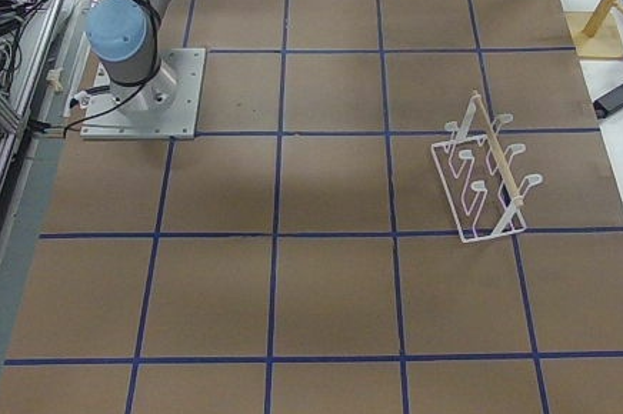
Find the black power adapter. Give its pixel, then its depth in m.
(603, 104), 1.281 m
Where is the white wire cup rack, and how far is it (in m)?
(475, 166), 1.139 m
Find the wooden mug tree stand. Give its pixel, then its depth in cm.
(596, 32), 139.2 cm
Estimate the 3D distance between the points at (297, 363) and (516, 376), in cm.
38.6
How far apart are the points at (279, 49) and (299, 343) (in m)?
0.702
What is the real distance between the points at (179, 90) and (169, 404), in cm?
65.9
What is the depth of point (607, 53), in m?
1.380
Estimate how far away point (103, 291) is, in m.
1.006
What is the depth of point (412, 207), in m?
1.091
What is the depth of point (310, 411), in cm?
90.6
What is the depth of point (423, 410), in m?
0.904
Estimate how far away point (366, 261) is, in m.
1.035
